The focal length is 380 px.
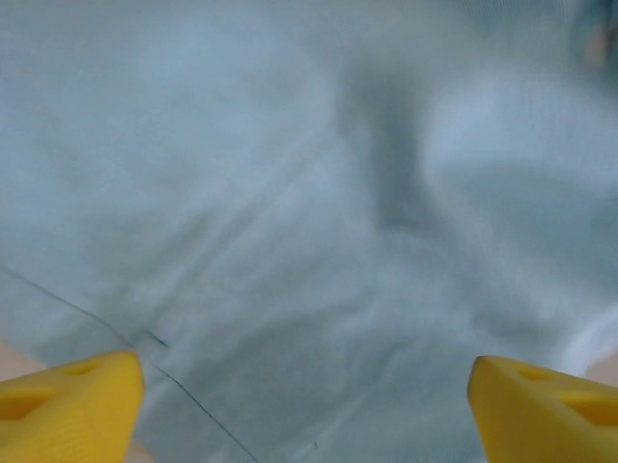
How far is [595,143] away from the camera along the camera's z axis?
0.767ft

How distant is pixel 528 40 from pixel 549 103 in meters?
0.040

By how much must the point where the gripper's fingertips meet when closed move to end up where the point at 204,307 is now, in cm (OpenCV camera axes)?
(-5.4, 0.5, 11.3)

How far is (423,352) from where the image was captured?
0.221 metres

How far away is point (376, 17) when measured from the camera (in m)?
0.215

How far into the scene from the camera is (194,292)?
0.676 ft

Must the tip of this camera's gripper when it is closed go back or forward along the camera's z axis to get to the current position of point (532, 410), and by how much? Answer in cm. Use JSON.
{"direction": "back", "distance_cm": 2.4}

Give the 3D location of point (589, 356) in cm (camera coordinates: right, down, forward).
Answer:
(18.0, 7.7, 23.6)

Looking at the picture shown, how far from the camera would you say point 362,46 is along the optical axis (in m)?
0.216

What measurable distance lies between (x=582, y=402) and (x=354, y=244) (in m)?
0.151

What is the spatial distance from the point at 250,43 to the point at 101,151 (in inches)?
4.00

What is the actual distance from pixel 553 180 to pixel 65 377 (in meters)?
0.260

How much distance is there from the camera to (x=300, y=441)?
210mm

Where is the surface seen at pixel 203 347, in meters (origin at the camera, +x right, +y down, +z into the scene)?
(-0.054, 0.061, 0.205)

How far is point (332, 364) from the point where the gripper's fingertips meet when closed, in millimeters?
127

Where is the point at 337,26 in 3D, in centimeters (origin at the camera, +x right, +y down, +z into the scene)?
(2.0, -11.9, 21.6)

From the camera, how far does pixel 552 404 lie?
67 mm

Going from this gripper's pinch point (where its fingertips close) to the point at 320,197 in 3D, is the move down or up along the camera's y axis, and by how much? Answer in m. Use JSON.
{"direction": "up", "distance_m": 0.056}

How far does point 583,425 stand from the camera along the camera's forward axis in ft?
0.201

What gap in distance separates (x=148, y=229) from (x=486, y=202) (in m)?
0.192

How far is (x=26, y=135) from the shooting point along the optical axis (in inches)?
7.79

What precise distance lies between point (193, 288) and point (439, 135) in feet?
0.528
